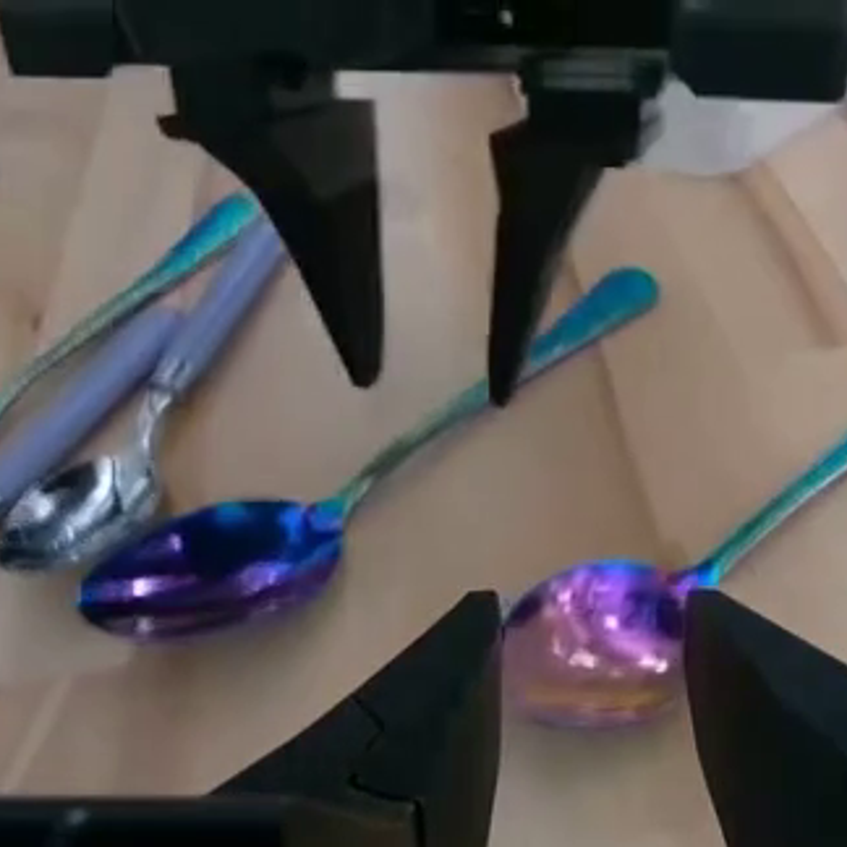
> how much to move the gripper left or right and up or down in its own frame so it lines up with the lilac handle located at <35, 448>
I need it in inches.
left by 6 inches, down by 1 inch
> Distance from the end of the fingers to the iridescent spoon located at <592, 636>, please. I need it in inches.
3 inches
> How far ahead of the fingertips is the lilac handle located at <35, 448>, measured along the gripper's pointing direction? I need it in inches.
6 inches
